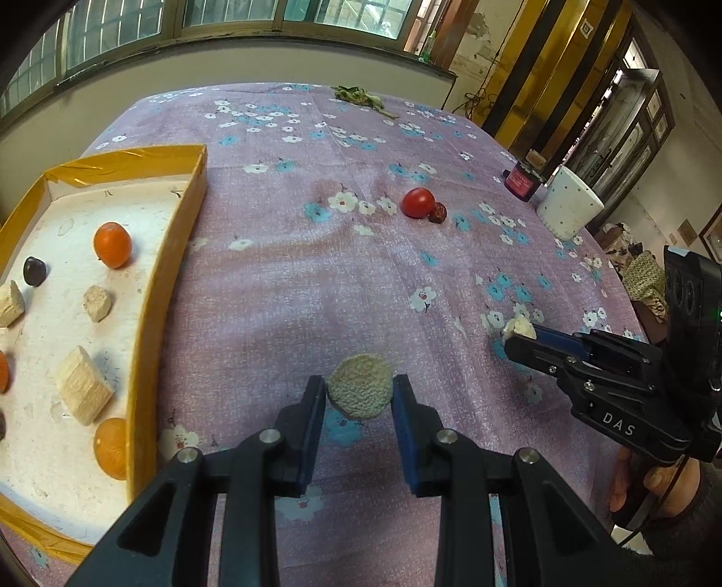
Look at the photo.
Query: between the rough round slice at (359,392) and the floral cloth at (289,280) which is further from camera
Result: The floral cloth.
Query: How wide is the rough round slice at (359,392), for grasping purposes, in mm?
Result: 29 mm.
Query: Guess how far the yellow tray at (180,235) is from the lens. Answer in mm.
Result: 157 mm.
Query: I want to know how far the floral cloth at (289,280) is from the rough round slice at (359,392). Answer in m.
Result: 0.104 m.
